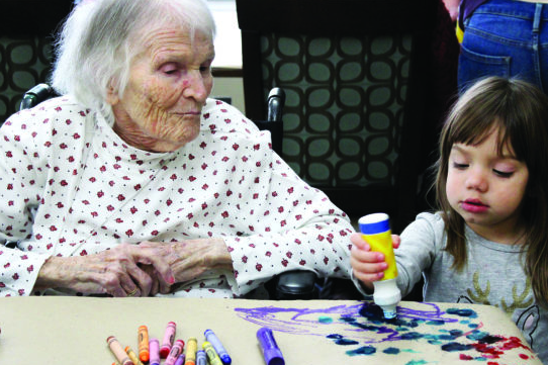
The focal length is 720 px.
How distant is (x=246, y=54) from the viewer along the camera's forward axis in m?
2.44

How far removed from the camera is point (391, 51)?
7.99 ft

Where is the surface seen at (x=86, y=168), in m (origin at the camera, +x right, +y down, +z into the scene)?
(-0.44, -0.03, 1.67)

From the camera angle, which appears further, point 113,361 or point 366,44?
point 366,44

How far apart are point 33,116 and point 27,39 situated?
0.98 m

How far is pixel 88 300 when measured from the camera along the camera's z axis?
1.23m

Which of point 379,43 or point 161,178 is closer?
point 161,178

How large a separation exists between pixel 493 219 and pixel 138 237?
0.78 m

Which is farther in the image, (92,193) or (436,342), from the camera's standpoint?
(92,193)

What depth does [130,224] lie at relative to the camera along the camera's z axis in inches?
64.4

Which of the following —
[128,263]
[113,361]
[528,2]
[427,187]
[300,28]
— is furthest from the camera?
[427,187]

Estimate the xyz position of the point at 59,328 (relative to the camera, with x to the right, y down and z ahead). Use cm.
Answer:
(-34, 23, 114)

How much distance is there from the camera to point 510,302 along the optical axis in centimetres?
151

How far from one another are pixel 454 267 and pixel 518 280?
0.13 metres

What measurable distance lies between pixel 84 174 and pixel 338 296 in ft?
2.15

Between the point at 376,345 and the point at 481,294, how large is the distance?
513 millimetres

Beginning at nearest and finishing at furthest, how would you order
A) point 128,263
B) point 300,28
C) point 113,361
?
point 113,361, point 128,263, point 300,28

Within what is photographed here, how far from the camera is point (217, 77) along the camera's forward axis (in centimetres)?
310

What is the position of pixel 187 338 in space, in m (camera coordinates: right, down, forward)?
(-0.13, 0.24, 1.11)

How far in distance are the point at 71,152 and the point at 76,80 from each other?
171 millimetres

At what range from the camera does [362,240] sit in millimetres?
1224

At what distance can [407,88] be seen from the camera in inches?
98.2

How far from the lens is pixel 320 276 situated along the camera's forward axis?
1545mm
